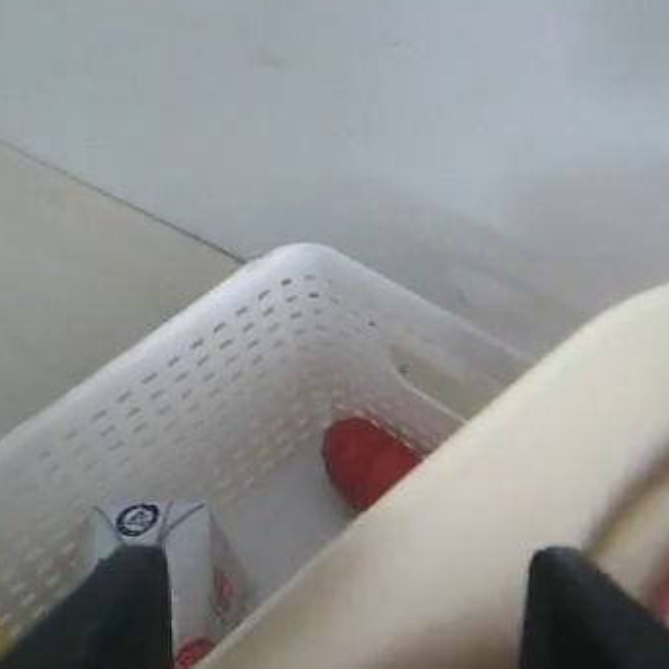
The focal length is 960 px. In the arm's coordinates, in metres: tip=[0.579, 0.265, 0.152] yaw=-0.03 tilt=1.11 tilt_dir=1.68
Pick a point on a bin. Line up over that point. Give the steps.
Bin: at (504, 560)
Spot straight below the gripper: below the picture
Offset right in the picture ~ 0.015 m
Offset up in the picture ~ 0.053 m
Picture right, in the arm's axes = (cos(yaw), sin(yaw)) = (cos(-0.03), sin(-0.03)) = (1.000, -0.030)
Picture up, in the arm's axes = (-sin(yaw), cos(yaw)) = (0.030, 1.000)
Move = offset right * picture right + offset up * picture up = 0.015 * (1.000, -0.030) + 0.053 * (0.030, 1.000) = (0.017, 0.053) m
Target = tip + move = (0.579, 0.265) + (0.017, 0.053) = (0.596, 0.318) m
Length of the move = sqrt(0.017**2 + 0.053**2) = 0.056 m
Already lined up (within 0.02 m)? 0.056 >= 0.02, so no
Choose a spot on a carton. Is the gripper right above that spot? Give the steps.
Carton: at (192, 578)
Spot straight below the gripper: below the picture
Offset right in the picture ~ -0.085 m
Offset up in the picture ~ 0.093 m
Picture right, in the arm's axes = (cos(yaw), sin(yaw)) = (cos(-0.03), sin(-0.03)) = (1.000, -0.030)
Picture up, in the arm's axes = (-sin(yaw), cos(yaw)) = (0.030, 1.000)
Move = offset right * picture right + offset up * picture up = -0.085 * (1.000, -0.030) + 0.093 * (0.030, 1.000) = (-0.082, 0.096) m
Target = tip + move = (0.579, 0.265) + (-0.082, 0.096) = (0.497, 0.361) m
Length of the move = sqrt((-0.082)**2 + 0.096**2) = 0.126 m
Lined up (within 0.02 m)? 0.126 >= 0.02, so no
